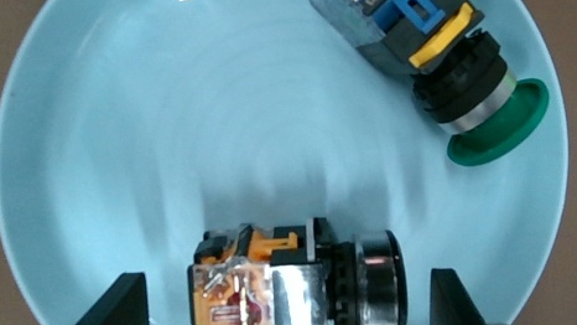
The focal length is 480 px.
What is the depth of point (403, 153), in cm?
17.7
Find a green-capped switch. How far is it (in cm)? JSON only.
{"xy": [417, 51], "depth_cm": 13.8}
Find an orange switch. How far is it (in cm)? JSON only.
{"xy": [294, 294], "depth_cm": 14.7}
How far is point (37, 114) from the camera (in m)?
0.151
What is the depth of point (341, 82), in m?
0.172
